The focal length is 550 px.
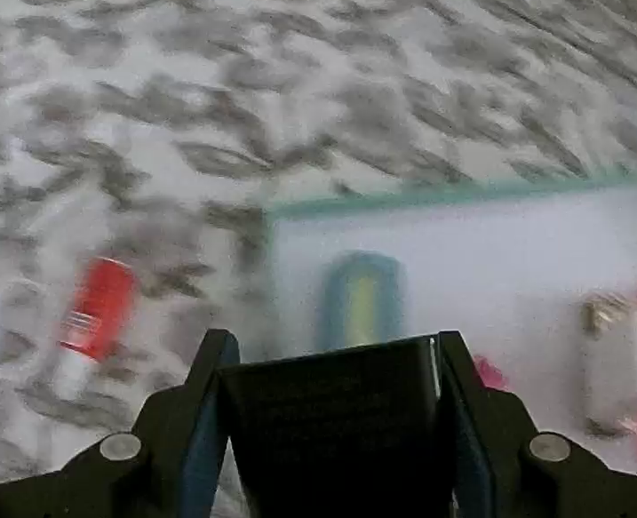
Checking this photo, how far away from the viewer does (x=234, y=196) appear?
311 mm

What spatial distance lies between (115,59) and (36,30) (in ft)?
0.308

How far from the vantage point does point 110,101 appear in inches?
13.52

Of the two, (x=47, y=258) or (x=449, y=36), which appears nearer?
(x=47, y=258)

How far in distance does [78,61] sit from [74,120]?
0.063m

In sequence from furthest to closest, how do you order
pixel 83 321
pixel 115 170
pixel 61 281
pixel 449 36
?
1. pixel 449 36
2. pixel 115 170
3. pixel 61 281
4. pixel 83 321

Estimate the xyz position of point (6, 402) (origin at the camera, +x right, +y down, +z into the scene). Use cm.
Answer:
(-16.0, 7.7, 24.3)

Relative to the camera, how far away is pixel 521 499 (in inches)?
2.77

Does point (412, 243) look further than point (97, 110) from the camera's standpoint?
No

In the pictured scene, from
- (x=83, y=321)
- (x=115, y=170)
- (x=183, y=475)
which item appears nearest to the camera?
(x=183, y=475)

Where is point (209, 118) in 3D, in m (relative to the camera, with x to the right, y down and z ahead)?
(-0.070, -0.088, 0.334)

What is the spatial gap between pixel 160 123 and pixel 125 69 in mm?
66

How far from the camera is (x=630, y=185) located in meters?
0.308

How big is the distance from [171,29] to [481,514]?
0.400m

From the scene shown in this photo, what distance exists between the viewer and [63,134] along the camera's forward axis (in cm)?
32.7

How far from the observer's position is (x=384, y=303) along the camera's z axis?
0.264 m

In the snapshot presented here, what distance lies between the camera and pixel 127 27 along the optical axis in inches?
15.11

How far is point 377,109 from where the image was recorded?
1.129 ft

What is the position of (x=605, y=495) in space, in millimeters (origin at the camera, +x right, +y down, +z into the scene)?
(40, 34, 64)

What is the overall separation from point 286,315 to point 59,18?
325 millimetres

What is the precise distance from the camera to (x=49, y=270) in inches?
11.06

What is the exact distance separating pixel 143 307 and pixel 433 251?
15.9 cm
